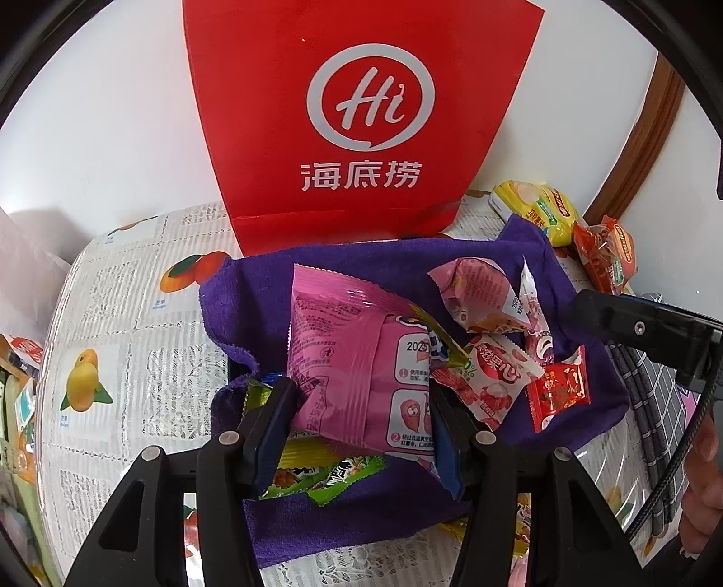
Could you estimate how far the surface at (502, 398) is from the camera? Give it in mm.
around 174 millimeters

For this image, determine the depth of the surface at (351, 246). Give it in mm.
around 222 millimeters

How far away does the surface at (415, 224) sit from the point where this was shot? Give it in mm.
around 262 millimeters

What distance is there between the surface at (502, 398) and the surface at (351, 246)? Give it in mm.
around 166 millimeters

